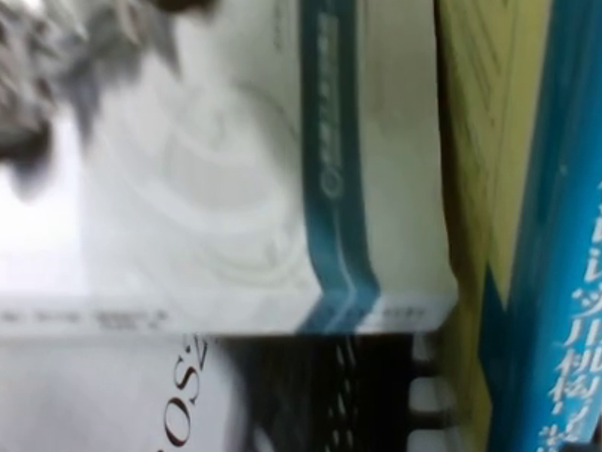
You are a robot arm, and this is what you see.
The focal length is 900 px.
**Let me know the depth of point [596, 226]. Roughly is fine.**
6 in.

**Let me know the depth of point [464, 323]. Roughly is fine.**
10 in.

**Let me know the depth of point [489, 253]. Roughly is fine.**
8 in.

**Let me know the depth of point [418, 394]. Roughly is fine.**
15 in.

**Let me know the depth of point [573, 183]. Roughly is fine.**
6 in.

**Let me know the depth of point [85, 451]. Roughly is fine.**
8 in.

